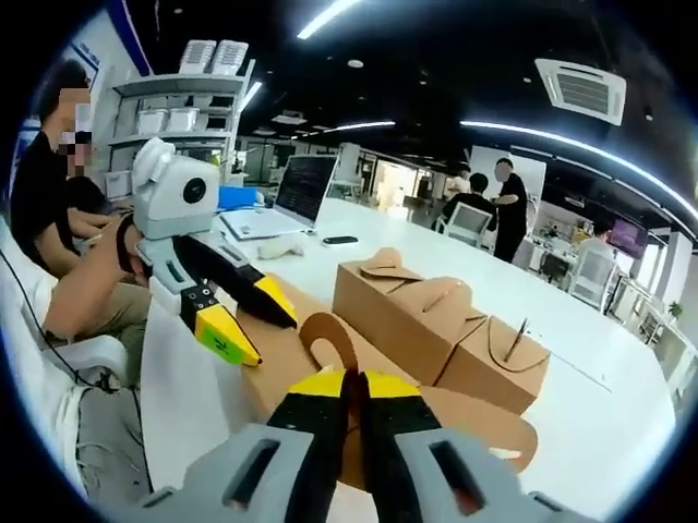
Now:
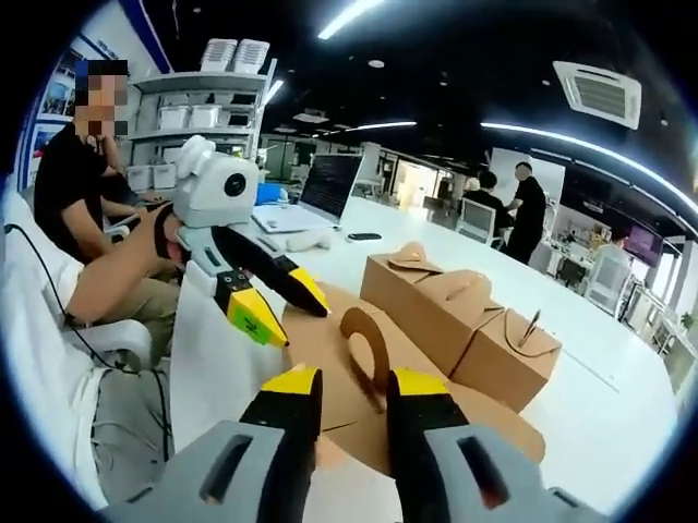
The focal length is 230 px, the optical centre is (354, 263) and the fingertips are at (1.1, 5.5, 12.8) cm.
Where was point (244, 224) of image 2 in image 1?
[207, 232]
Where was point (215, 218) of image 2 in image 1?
[175, 227]
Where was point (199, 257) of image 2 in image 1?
[160, 272]
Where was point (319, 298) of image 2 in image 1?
[287, 308]
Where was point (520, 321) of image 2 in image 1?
[505, 332]
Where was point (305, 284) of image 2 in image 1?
[272, 295]
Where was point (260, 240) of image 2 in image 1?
[223, 249]
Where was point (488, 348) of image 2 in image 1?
[470, 363]
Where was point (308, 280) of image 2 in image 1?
[274, 290]
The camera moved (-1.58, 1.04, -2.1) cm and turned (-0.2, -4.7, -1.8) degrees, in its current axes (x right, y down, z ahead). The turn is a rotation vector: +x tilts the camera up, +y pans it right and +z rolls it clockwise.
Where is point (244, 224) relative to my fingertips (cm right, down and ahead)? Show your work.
Same point in image 1: (207, 232)
Lens distortion: too large to triangulate
Depth ≈ 21.7 cm
Right of the camera ≈ -11.4 cm
Down from the camera ≈ -4.0 cm
Offset = (right, down, depth) − fingertips = (-11.4, -4.0, 21.7) − (1.1, 5.5, 12.8) = (-12.5, -9.5, 8.9) cm
Would the fingertips close on that exact spot? no
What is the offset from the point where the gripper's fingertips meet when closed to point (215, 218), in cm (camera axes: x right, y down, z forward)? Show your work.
Same point in image 1: (175, 227)
Lens distortion: too large to triangulate
Depth ≈ 17.7 cm
Right of the camera ≈ -12.5 cm
Down from the camera ≈ -4.1 cm
Offset = (right, down, depth) − fingertips = (-12.5, -4.1, 17.7) − (1.1, 5.5, 12.8) = (-13.6, -9.6, 4.9) cm
Would the fingertips close on that exact spot? no
